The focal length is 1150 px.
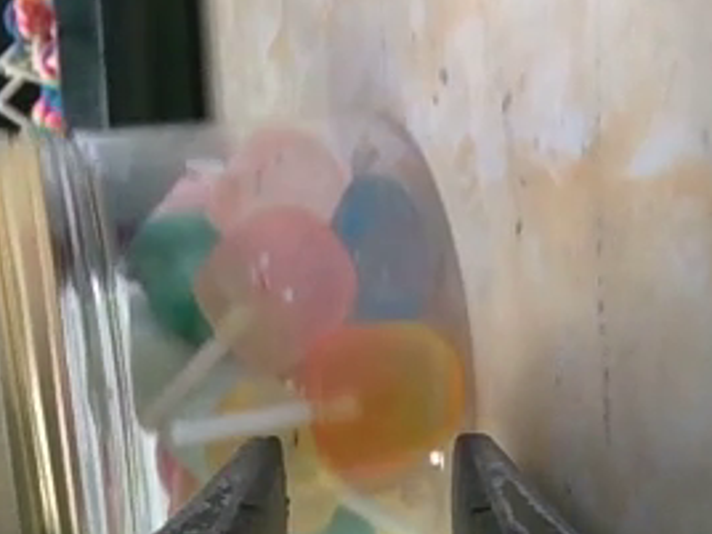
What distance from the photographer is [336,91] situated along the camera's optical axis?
21.9 centimetres

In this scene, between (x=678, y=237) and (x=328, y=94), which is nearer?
(x=678, y=237)

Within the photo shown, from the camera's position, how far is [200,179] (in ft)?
0.53

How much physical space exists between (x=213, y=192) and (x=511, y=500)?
6.7cm

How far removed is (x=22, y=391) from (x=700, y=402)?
8.7 cm

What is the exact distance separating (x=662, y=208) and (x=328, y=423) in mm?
63

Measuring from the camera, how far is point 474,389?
15.9 cm

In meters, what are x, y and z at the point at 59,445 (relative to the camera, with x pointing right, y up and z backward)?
(-0.038, -0.023, -0.149)

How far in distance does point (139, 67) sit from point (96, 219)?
206 mm

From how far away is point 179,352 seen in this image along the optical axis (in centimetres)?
15.2

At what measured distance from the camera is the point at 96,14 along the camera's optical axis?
0.35 meters

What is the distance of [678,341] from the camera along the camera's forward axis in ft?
0.35

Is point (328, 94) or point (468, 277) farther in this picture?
point (328, 94)

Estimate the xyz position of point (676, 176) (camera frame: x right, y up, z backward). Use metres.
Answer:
(0.029, 0.008, -0.105)

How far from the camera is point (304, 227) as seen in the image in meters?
0.16

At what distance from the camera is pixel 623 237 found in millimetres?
115

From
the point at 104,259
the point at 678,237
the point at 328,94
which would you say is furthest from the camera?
the point at 328,94

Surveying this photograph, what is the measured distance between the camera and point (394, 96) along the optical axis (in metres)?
0.18

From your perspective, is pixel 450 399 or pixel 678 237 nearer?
pixel 678 237

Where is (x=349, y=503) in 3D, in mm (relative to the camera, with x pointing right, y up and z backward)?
(-1, -33, -160)

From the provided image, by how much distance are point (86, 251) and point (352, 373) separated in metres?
0.04

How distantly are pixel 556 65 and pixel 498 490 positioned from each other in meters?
0.05

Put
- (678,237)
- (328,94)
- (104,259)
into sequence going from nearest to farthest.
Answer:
(678,237)
(104,259)
(328,94)
